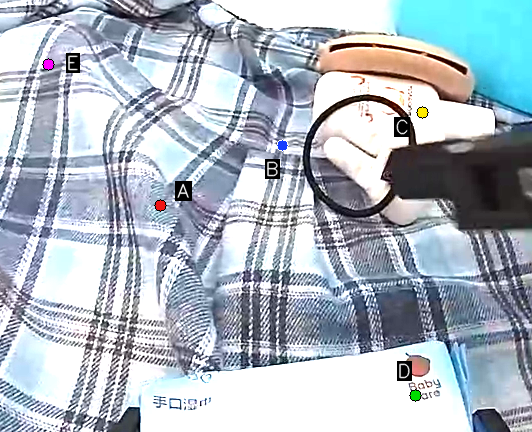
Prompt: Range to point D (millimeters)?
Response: 103

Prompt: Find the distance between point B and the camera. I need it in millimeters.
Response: 265

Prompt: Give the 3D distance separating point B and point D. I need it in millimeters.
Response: 180

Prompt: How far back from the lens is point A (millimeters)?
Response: 169

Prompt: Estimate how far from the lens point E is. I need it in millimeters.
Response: 211

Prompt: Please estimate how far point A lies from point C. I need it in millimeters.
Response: 133

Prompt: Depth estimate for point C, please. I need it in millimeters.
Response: 231

